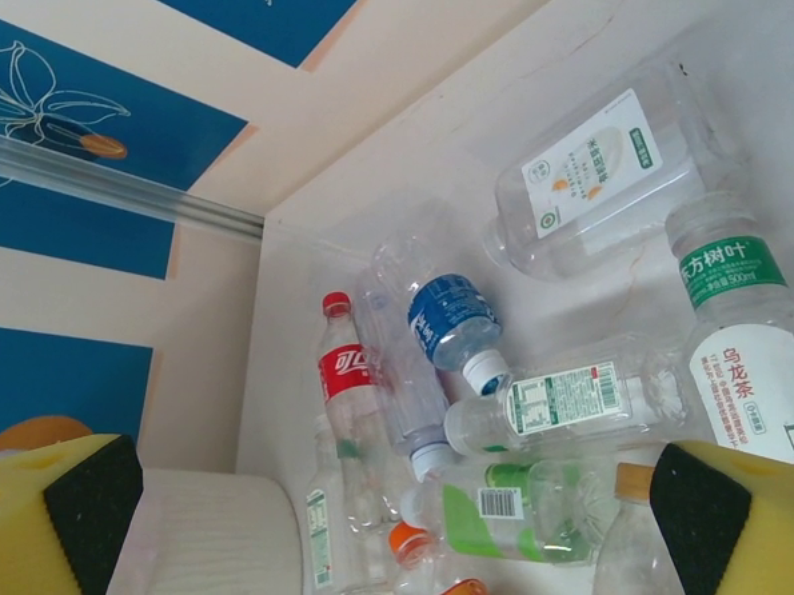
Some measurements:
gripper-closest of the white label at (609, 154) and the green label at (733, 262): the green label
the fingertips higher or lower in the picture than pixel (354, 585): higher
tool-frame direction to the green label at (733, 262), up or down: down
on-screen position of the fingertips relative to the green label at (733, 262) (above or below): below
